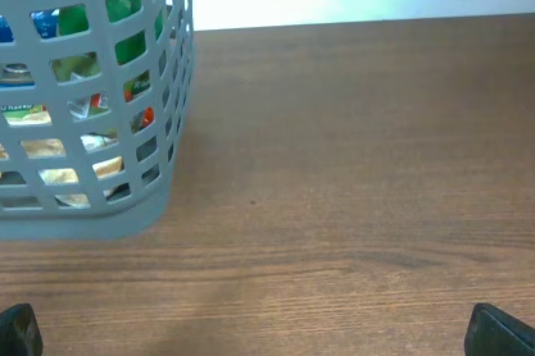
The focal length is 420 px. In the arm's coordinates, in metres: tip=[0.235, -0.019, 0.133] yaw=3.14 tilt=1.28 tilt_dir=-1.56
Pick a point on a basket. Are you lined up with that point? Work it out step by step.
Basket: at (21, 40)
Going straight down, the gripper lands: below the image
Offset right in the image ≈ -0.103 m
Offset up in the image ≈ 0.126 m
Image right, in the arm's axes = (cos(yaw), sin(yaw)) = (cos(3.14), sin(3.14)) = (-1.000, 0.002)
Image up, in the arm's axes = (-sin(yaw), cos(yaw)) = (-0.002, -1.000)
Move = offset right × image right + offset up × image up = -0.103 × (-1.000, 0.002) + 0.126 × (-0.002, -1.000) = (0.103, -0.126) m
Target = tip + move = (0.235, -0.019) + (0.103, -0.126) = (0.338, -0.145) m
Distance to move = √(0.103² + (-0.126)²) = 0.163 m
Lined up (within 0.02 m)? 0.163 ≥ 0.02, so no
